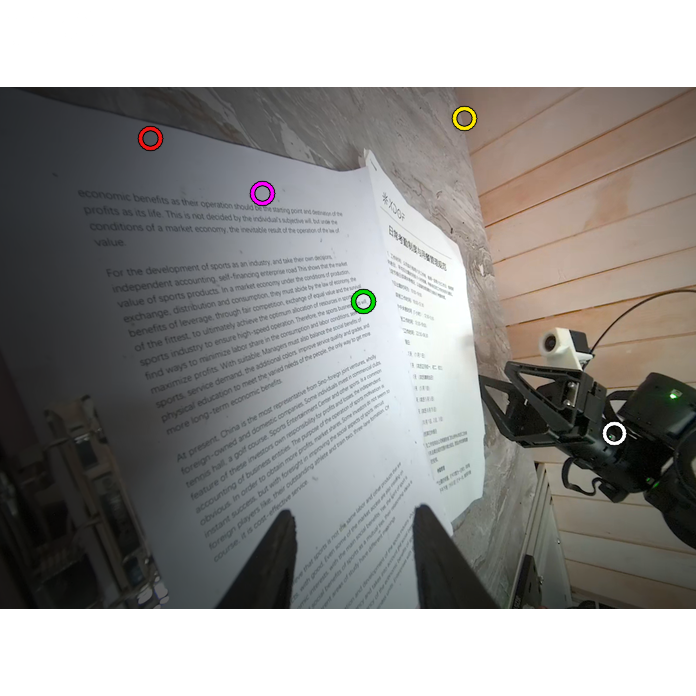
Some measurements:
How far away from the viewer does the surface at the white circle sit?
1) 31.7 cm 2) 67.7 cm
1
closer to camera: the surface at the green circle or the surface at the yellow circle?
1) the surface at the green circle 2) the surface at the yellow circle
1
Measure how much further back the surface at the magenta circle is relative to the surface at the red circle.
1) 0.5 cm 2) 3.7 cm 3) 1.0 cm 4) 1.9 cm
2
